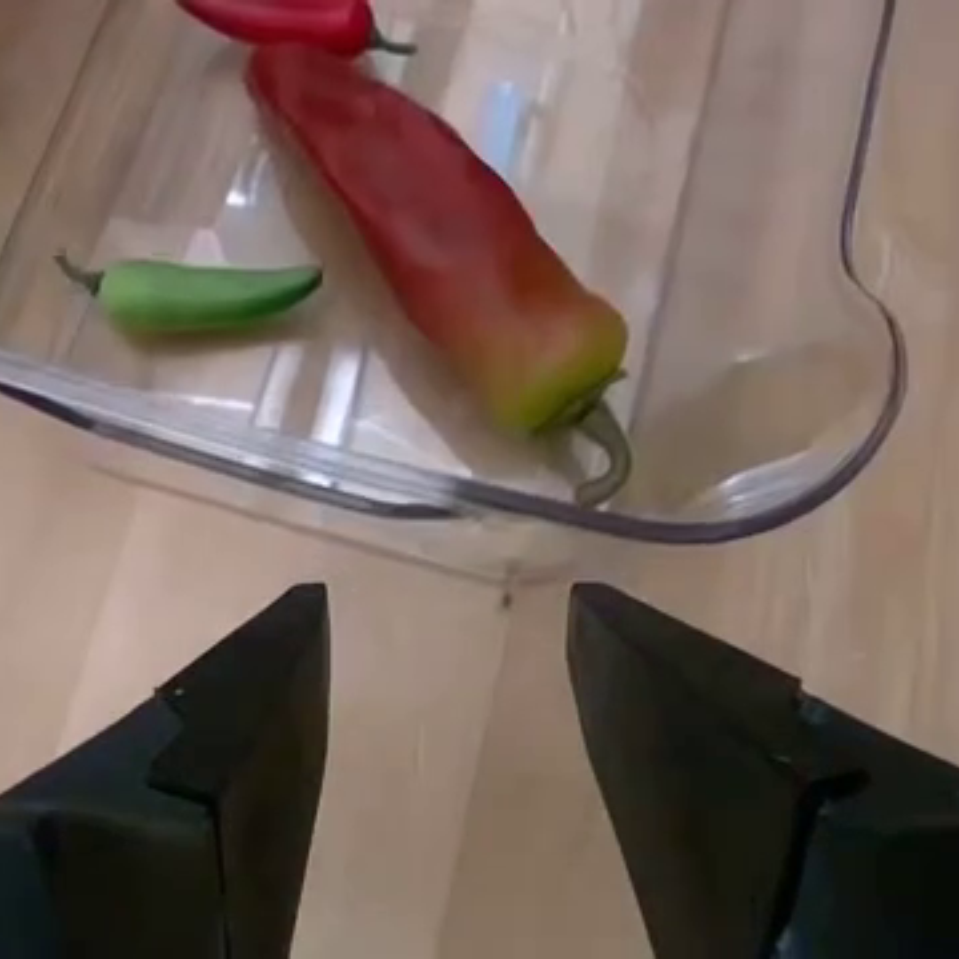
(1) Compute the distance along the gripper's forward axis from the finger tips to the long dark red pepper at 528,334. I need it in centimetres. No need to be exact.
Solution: 9 centimetres
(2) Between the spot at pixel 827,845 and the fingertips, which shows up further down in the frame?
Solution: The spot at pixel 827,845
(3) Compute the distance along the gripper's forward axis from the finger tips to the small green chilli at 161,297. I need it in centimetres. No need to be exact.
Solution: 12 centimetres
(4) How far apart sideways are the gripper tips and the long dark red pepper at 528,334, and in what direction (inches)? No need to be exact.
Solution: Right 1 inch
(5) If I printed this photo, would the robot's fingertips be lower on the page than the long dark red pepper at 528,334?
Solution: Yes
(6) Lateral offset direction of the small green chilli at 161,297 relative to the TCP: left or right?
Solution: Left
